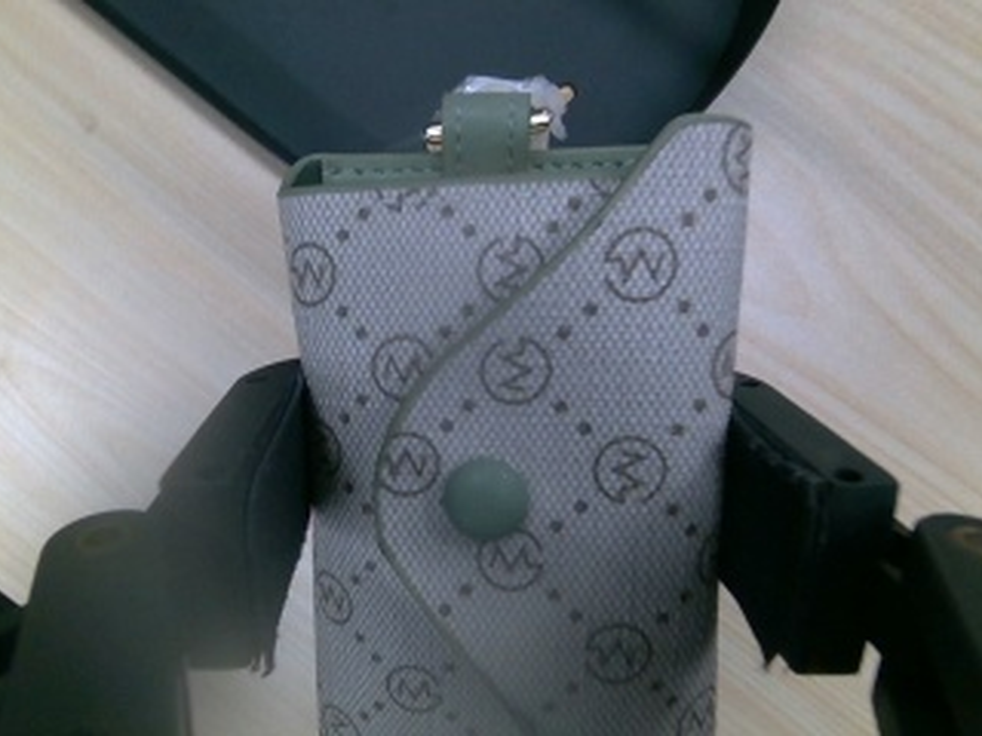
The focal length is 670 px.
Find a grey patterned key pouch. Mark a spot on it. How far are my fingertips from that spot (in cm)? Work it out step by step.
Where the fingertips would meet: pixel (487, 406), depth ≈ 11.2 cm
Grey patterned key pouch: pixel (514, 274), depth ≈ 7.4 cm
Forward = object depth - fingertip depth = 7.4 - 11.2 = -3.8 cm
Right of the fingertips ≈ 0.0 cm
Down from the fingertips ≈ -1.7 cm
Straight-line distance = √(forward² + right² + down²) = √((-3.8)² + 0.0² + (-1.7)²) = 4.2 cm
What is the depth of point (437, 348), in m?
0.08
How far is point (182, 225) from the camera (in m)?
0.20
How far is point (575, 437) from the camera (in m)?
0.07
